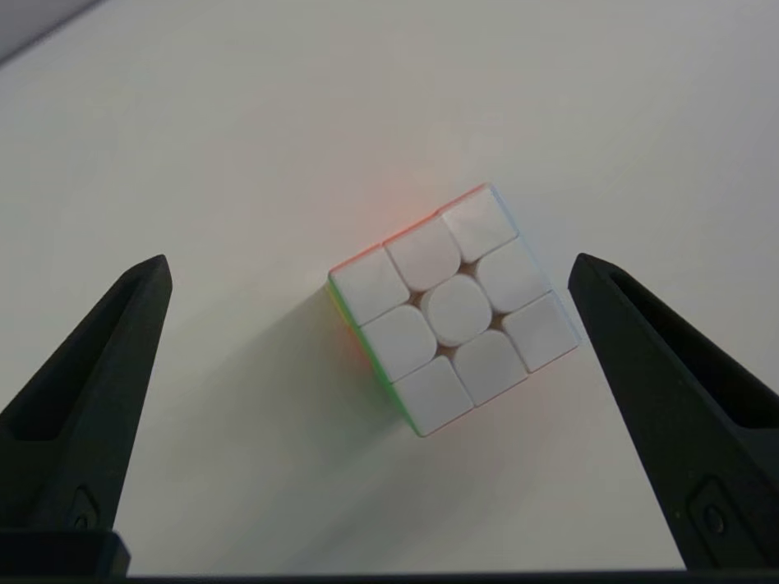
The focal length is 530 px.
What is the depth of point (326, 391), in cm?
21.0
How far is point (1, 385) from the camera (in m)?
0.21
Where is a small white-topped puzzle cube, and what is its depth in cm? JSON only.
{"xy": [453, 310], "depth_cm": 15.6}
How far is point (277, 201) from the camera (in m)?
0.21
